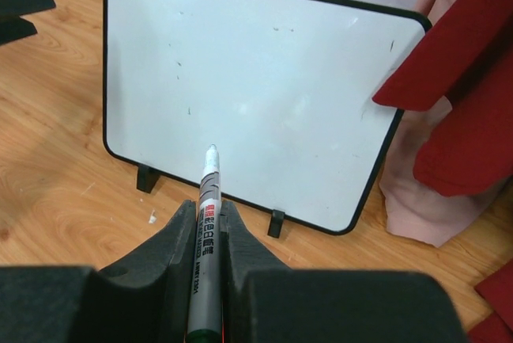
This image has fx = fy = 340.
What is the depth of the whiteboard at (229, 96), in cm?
33.8
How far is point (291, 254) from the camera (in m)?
0.364
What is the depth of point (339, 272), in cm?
3.5
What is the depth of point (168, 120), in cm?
36.2
